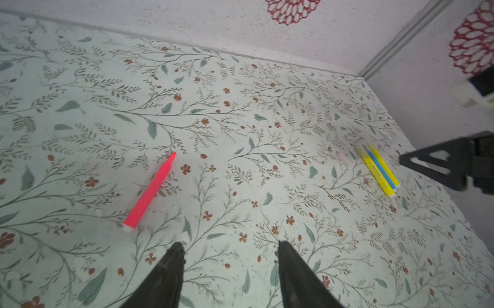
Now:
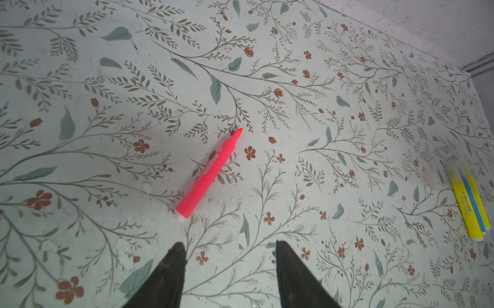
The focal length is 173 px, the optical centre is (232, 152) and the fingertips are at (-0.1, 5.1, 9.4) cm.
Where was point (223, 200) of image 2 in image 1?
[165, 209]
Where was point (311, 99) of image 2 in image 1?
[233, 120]
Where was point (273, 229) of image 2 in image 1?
[212, 223]
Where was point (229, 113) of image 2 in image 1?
[165, 144]
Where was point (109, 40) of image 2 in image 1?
[61, 111]
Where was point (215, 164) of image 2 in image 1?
[154, 183]
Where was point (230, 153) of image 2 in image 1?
[168, 172]
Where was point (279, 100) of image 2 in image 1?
[206, 126]
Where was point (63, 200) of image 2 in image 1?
[25, 236]
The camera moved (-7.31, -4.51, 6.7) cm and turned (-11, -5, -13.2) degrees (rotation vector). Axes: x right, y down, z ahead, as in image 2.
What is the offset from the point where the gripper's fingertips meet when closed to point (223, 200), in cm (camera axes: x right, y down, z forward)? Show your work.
Same point in image 1: (165, 209)
Lens distortion: small
With the camera's turn undone = (165, 209) rotated by (11, 5, 13.2) degrees = (177, 159)
Disparity in x = 177 - 223 = -46 px
Pixels from centre = 177 - 232 = -55 px
Depth = (focal length * move right - pixels from centre * move ahead) / disparity = (173 * (-7.31) - (-55) * 6.7) / (-46) = (-1264.63 - (-368.5)) / (-46) = -896.13 / (-46) = 19.5 cm
Right of the camera: about -1.0 cm
Down from the camera: about 5.1 cm
Offset = (right, down, depth) - fingertips = (-1.0, 5.1, 19.5) - (-0.1, 5.1, 9.4) = (-0.9, 0.0, 10.1) cm
Between the fingers? no
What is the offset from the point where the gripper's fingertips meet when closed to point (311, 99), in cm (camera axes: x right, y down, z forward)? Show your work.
Same point in image 1: (233, 120)
Lens distortion: small
With the camera's turn undone = (233, 120) rotated by (11, 5, 13.2) degrees = (260, 87)
Disparity in x = 260 - 311 = -51 px
Pixels from centre = 260 - 232 = 28 px
Depth = (focal length * move right - pixels from centre * move ahead) / disparity = (173 * (-7.31) - 28 * 6.7) / (-51) = (-1264.63 - 187.6) / (-51) = -1452.23 / (-51) = 28.5 cm
Right of the camera: about 13.0 cm
Down from the camera: about -8.1 cm
Offset = (right, down, depth) - fingertips = (13.0, -8.1, 28.5) - (-0.1, 5.1, 9.4) = (13.1, -13.2, 19.1) cm
Between the fingers? no
